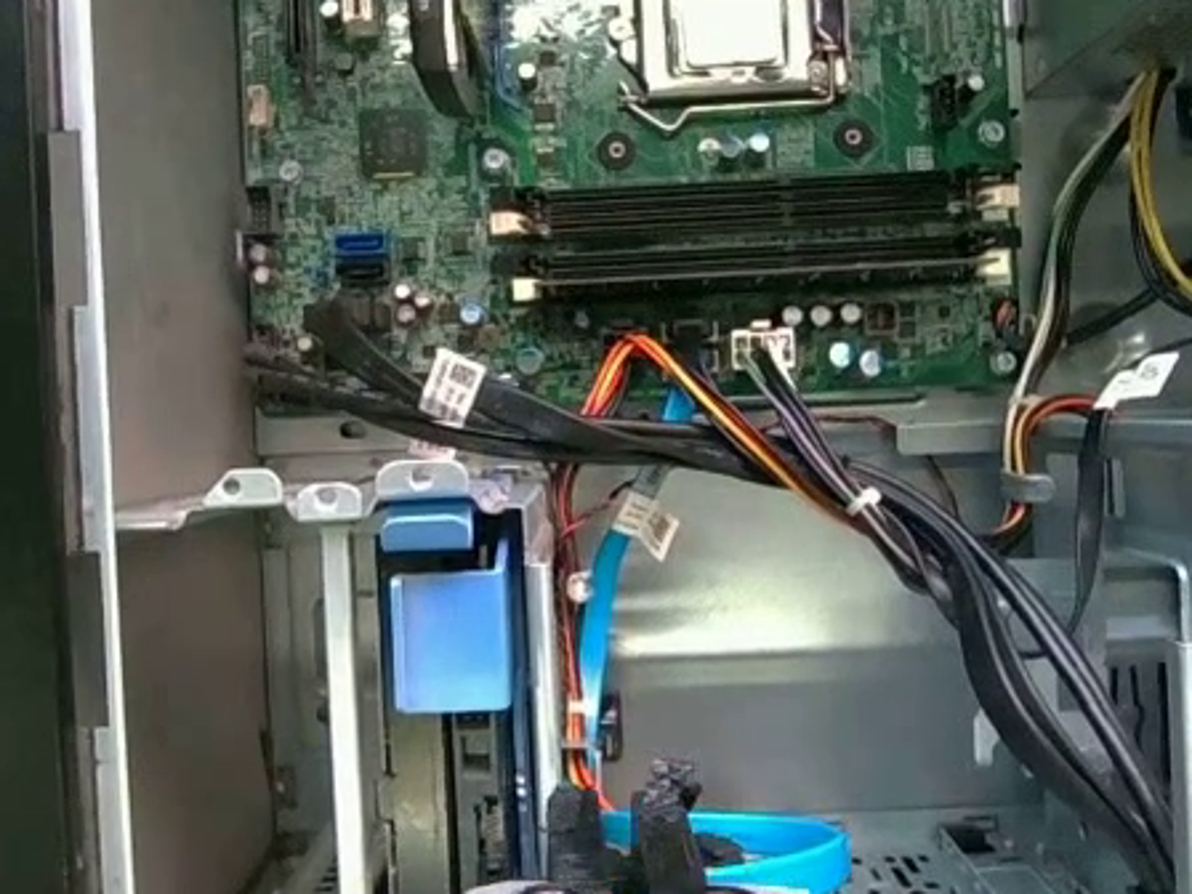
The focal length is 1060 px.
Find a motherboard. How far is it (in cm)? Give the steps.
Location: (621, 49)
Edge pixels: (243, 85), (1007, 85)
Span in pixels = 1007 - 243 = 764 px
Physical span: about 24.4 cm
Distance = focal length * physical span / span in pixels = 1060 * 24.4 / 764 = 33.9 cm
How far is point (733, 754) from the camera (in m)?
0.35
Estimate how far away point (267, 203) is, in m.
0.33
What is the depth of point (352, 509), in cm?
19.5
